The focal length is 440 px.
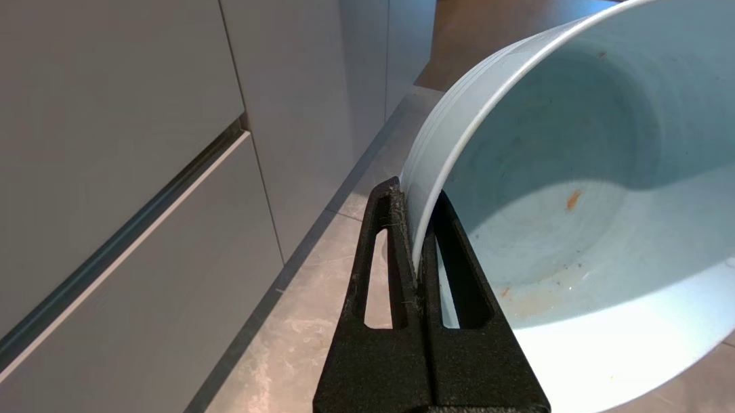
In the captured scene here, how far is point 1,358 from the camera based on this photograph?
14.58 inches

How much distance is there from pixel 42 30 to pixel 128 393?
40.4 centimetres

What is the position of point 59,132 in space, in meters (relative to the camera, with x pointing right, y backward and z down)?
(-0.247, -0.353, -0.059)

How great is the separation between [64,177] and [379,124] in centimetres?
78.9

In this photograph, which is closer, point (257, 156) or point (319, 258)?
point (257, 156)

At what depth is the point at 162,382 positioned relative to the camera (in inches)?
22.67

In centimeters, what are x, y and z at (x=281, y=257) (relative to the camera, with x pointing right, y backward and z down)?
(-15.7, -80.6, 9.4)

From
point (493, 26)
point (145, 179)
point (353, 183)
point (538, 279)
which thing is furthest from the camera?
point (493, 26)

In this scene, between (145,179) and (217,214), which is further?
(217,214)

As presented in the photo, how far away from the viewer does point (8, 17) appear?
298 mm

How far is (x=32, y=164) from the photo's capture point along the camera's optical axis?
34.1 cm

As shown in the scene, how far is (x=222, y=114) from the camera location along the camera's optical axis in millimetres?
530

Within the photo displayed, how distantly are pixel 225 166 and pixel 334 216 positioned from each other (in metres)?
0.497

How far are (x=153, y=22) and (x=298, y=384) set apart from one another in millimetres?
615

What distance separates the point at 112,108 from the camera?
0.390 metres

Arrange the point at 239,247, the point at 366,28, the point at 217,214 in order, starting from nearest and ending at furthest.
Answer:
the point at 217,214 < the point at 239,247 < the point at 366,28

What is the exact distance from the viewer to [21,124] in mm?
325

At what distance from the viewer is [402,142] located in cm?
121.6

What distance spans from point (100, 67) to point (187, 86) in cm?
10.3

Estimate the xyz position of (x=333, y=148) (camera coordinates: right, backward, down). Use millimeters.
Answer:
(-67, -872, -113)

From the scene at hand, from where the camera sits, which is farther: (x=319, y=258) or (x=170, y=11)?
(x=319, y=258)

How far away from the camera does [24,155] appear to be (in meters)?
0.333

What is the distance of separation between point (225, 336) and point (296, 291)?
0.233m
